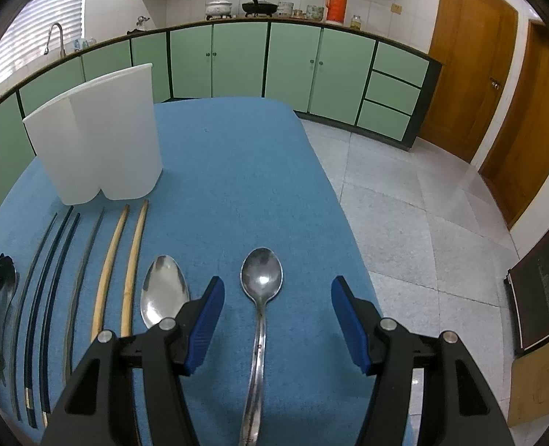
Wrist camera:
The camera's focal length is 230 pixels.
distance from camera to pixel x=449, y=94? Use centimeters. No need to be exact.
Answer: 130 cm
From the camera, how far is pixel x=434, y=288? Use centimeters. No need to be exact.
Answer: 71 cm
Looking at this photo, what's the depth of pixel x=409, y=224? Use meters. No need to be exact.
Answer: 0.93 m
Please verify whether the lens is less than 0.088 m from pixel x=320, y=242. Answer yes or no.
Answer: no
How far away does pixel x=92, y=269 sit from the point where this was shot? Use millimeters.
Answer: 133 mm
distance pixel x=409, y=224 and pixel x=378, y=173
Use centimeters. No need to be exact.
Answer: 37 cm
